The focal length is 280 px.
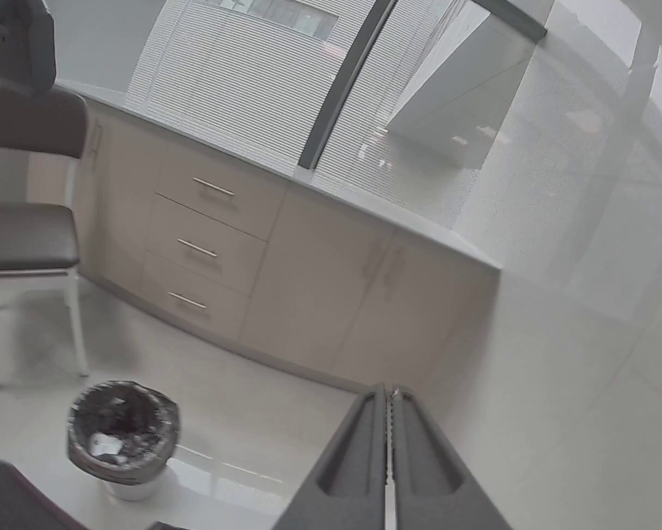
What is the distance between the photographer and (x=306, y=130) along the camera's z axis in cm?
131.4

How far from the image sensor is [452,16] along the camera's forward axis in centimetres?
103.0

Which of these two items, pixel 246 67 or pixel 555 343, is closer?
pixel 555 343

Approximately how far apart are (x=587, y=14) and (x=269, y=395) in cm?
211.1

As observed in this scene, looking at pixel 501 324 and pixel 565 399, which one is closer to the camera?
pixel 565 399

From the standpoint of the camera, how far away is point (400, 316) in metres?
1.015

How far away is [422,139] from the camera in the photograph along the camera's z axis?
4.165 feet

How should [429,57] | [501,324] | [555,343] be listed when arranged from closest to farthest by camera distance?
[555,343] → [501,324] → [429,57]

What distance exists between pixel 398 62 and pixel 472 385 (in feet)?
4.744

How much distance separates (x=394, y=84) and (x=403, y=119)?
18.1cm

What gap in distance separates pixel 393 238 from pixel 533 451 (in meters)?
0.737

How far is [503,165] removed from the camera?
1.090 metres

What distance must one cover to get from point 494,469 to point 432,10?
191.2 centimetres

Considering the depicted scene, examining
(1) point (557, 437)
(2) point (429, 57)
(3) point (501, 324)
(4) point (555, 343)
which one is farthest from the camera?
(2) point (429, 57)

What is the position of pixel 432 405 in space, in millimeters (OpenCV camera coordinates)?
(393, 580, 1046)

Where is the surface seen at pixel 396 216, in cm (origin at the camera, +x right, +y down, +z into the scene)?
(24.3, -18.1, 102.1)

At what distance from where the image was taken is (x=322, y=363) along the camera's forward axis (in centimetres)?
112.3

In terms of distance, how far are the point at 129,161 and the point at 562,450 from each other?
1.530m

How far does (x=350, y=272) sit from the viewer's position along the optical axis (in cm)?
96.7

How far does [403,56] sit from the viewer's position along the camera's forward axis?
1.129m

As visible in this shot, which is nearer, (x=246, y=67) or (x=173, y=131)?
(x=173, y=131)

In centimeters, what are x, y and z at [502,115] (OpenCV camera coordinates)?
(88.8, -79.1, 119.2)

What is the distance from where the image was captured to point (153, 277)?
3.455 feet
